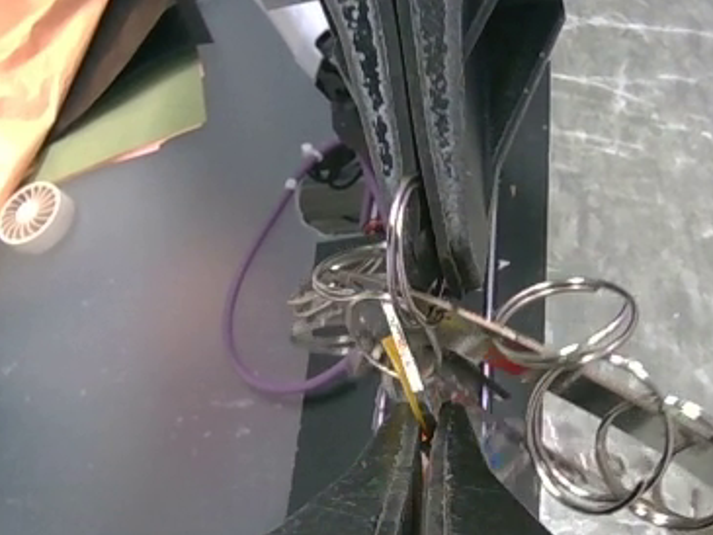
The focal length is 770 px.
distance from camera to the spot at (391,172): 12 cm.
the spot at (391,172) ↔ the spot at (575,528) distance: 35 cm.
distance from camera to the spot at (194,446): 52 cm.
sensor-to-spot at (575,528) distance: 41 cm.
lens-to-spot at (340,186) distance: 58 cm.
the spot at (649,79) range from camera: 54 cm.
